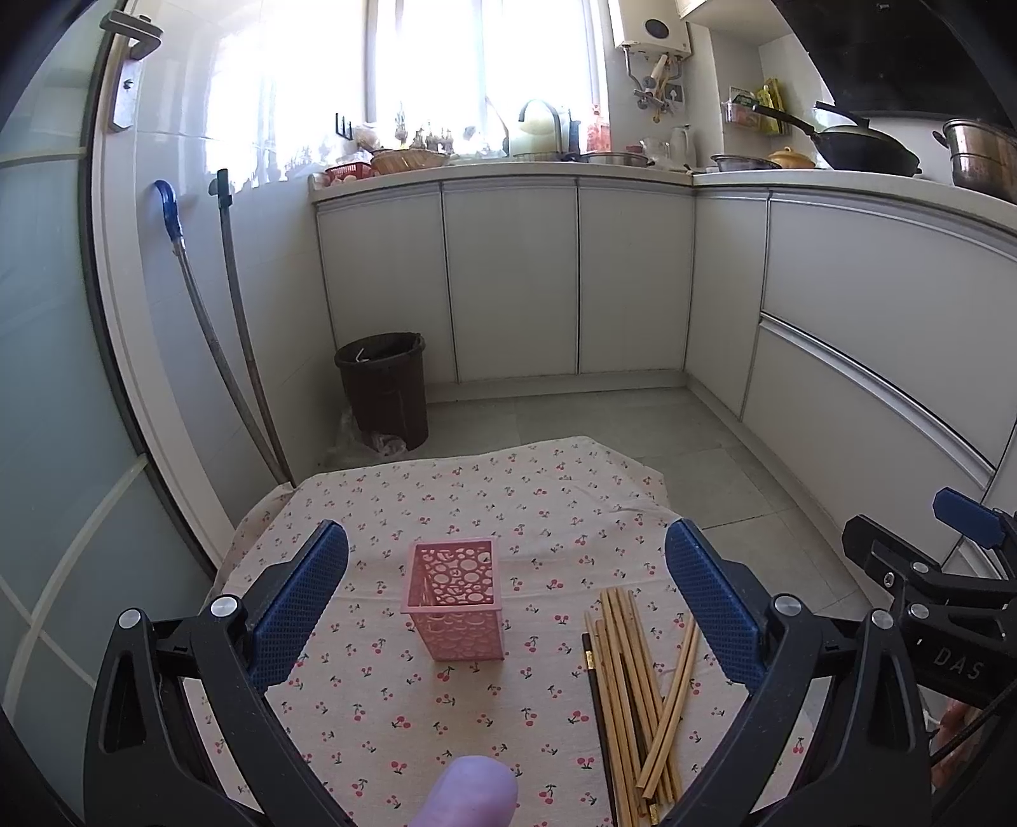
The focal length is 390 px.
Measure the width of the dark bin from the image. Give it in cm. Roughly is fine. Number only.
22
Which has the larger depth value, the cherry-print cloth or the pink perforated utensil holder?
cherry-print cloth
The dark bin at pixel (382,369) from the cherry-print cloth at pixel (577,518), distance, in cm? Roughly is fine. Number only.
67
